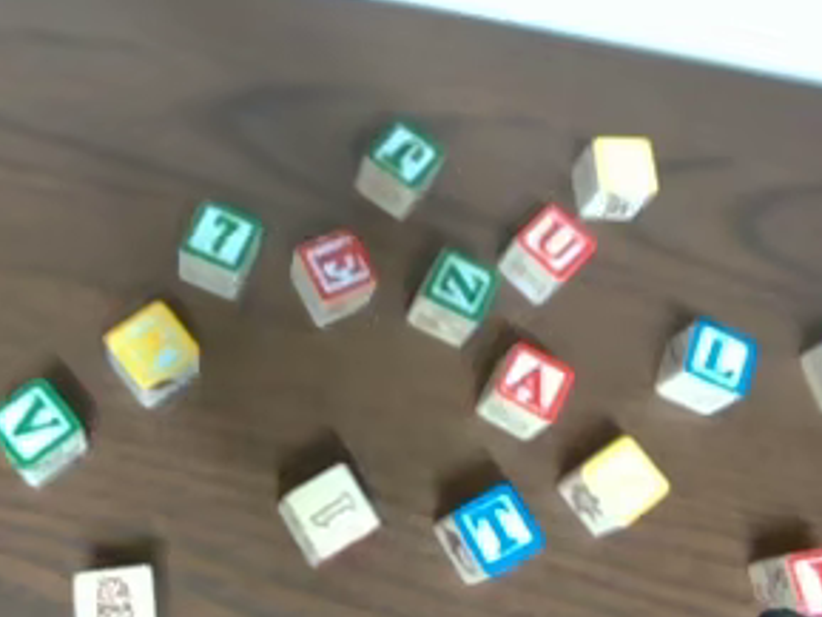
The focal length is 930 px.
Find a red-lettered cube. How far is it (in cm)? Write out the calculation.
Location: (547, 254)
Endpoints: (513, 285), (575, 223)
Span in the image = √((575 − 513)² + (285 − 223)²) = 88 px
True span ≈ 4.2 cm
Distance = focal length × true span / span in the image = 930 × 4.2 / 88 = 44.4 cm
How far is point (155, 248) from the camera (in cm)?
45.2
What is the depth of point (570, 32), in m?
0.53
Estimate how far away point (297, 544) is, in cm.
40.8
